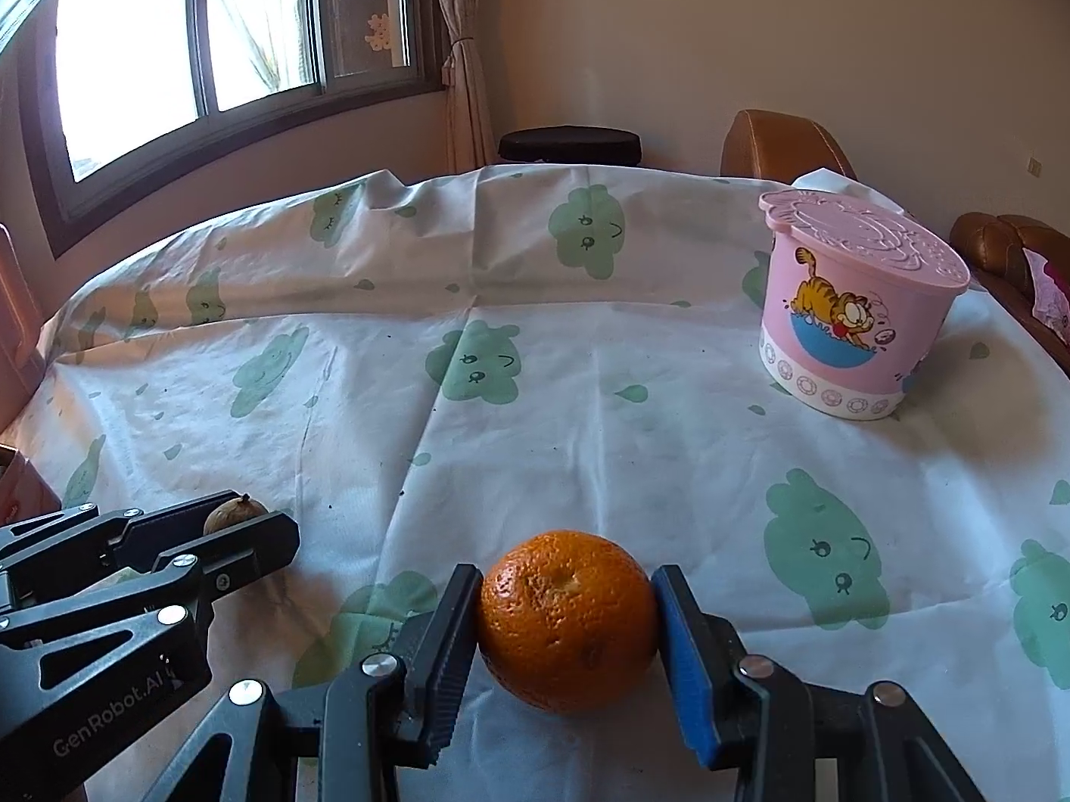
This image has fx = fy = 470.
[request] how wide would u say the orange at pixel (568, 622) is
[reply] About 41 millimetres, judging by the image.
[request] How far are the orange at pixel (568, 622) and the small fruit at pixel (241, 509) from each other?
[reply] It comes to 115 millimetres.
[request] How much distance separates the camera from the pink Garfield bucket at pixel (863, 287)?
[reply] I'd say 141 millimetres.
